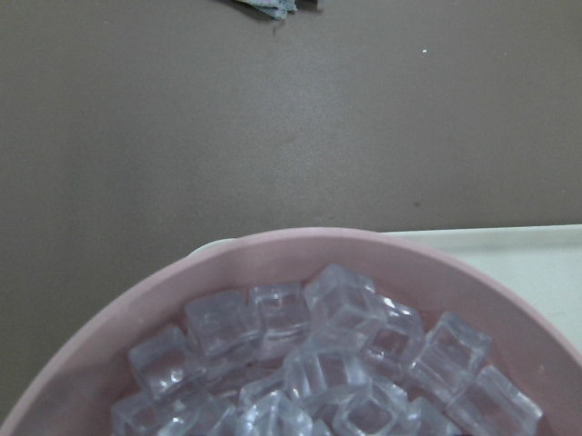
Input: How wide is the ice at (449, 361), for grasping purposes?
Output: 2.1cm
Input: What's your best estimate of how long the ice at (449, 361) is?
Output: 3.0cm
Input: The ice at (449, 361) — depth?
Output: 16.0cm
